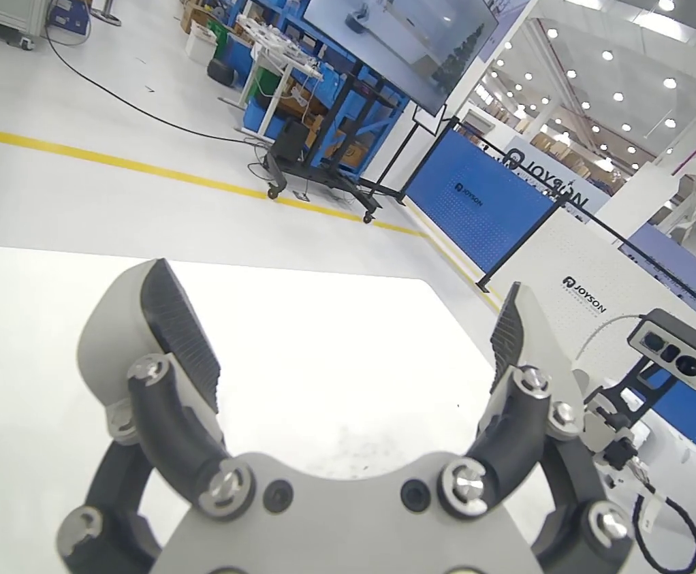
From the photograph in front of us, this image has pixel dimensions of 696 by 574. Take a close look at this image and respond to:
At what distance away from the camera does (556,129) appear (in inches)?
221.76

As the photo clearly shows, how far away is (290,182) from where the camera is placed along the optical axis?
259.8 centimetres

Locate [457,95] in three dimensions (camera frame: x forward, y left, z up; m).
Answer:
(3.148, -1.109, 1.940)

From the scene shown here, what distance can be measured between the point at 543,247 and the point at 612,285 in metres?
0.605

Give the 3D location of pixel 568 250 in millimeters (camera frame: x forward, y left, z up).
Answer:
(2653, -1868, 301)

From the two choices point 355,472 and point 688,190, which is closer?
point 355,472

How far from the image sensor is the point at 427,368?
1.987 feet

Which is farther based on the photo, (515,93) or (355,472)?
(515,93)

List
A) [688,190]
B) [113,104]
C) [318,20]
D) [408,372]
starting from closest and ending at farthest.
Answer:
[408,372] < [318,20] < [113,104] < [688,190]

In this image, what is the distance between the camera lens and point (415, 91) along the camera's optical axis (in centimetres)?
234.1

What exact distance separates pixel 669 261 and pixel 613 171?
221.1cm

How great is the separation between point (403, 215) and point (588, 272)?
71.45 inches

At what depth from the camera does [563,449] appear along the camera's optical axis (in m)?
0.078

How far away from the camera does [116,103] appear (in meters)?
1.990

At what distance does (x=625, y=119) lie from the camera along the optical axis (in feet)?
15.662

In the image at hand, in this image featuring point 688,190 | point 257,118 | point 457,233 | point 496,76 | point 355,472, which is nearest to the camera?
point 355,472

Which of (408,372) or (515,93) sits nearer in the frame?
(408,372)

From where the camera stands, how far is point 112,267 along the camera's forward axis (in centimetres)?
39.0

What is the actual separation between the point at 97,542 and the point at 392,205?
3732mm

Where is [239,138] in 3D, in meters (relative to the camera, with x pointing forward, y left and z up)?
(2.653, 0.905, 1.234)

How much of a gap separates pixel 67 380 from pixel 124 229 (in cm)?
126.8

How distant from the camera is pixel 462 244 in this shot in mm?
3331

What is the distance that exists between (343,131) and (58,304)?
297.1 cm
